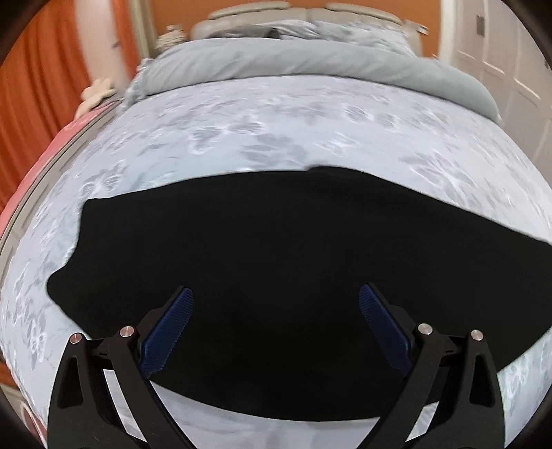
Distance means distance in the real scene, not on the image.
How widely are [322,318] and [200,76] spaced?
36.04 inches

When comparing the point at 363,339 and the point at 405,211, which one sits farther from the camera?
the point at 405,211

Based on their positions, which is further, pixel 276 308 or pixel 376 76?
pixel 376 76

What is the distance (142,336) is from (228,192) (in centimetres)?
16.8

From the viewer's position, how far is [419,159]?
26.7 centimetres

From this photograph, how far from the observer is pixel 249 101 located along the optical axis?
450mm

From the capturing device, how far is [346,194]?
0.197 m

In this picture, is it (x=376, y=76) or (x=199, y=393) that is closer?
(x=199, y=393)

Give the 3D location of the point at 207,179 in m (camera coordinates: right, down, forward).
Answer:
(-0.076, -0.051, 0.230)

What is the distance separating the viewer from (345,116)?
0.362m

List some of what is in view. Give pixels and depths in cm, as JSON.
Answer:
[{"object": "bed", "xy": [276, 117], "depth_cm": 37.3}, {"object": "pants", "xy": [276, 276], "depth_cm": 16.0}]

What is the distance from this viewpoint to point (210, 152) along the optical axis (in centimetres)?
30.9

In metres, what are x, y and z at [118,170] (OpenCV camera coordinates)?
(-0.304, -0.106, 0.321)

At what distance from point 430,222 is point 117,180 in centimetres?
46.2

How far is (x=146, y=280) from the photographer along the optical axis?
0.163 m

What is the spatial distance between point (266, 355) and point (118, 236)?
20.0 centimetres

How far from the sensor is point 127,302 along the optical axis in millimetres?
150

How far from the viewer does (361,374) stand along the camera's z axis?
0.110 m
